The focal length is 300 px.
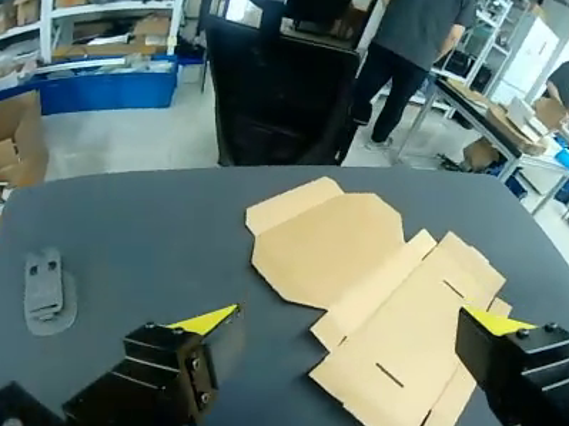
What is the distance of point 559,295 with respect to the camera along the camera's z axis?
439mm

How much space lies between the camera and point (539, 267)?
49.2cm

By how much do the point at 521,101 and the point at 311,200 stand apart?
1455mm

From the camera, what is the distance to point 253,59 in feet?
2.338

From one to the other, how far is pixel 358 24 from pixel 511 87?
7.166ft

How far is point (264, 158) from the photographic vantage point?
106.1 cm

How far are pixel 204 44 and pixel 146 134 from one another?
892 mm

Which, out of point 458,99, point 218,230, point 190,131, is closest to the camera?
point 218,230

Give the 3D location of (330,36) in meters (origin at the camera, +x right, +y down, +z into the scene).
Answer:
(0.461, -2.172, 3.204)

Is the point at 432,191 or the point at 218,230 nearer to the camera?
the point at 218,230

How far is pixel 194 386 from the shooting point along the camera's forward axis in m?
0.075

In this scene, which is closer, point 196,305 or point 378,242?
point 196,305

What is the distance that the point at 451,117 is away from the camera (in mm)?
3219

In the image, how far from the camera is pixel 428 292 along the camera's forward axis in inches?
15.56

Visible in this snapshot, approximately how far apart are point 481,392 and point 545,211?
325.8cm

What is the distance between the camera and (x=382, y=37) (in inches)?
56.86

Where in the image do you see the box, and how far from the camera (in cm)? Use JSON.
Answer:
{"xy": [381, 305], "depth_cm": 36.6}

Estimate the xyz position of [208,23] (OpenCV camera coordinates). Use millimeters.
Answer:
(-230, -497, 674)

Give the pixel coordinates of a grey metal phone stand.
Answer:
[43, 288]
